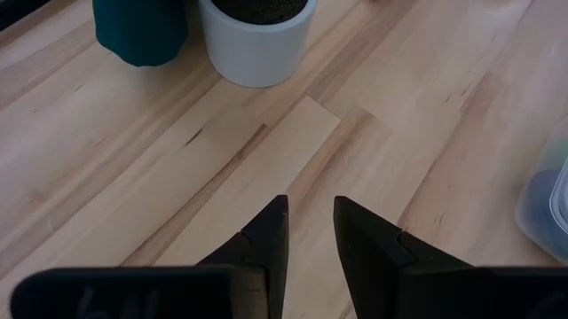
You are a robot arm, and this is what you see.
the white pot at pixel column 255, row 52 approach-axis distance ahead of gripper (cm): 15
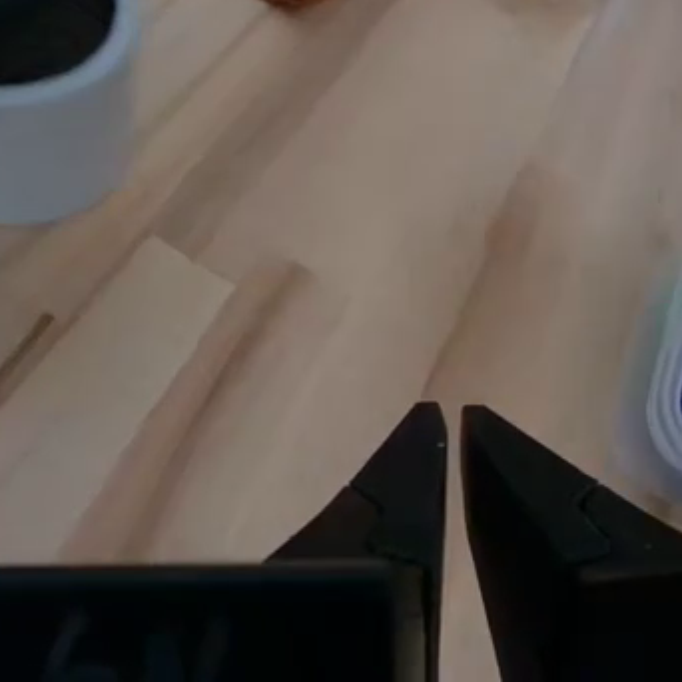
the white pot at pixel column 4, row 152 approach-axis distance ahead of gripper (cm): 12
